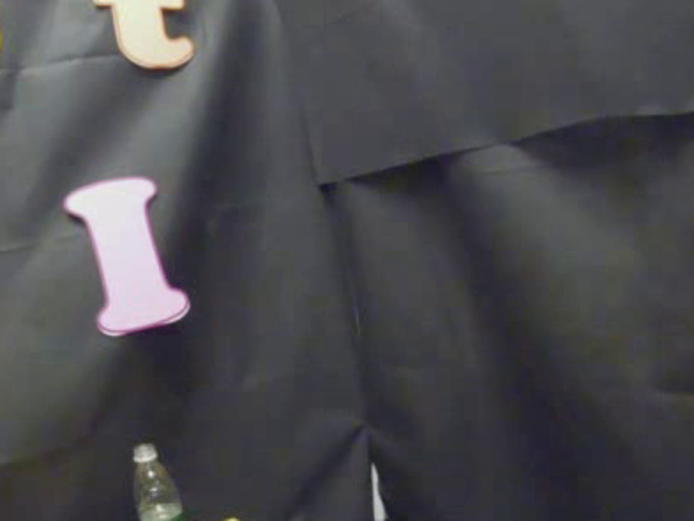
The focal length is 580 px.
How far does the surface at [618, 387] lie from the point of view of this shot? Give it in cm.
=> roughly 79.2 cm
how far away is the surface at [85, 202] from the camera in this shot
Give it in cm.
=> roughly 94.4 cm
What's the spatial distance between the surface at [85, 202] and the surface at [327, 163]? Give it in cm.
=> roughly 51.4 cm
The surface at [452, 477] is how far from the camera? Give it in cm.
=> roughly 101.6 cm
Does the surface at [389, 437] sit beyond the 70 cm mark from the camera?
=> yes
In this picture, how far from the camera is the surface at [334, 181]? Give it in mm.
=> roughly 1207 mm
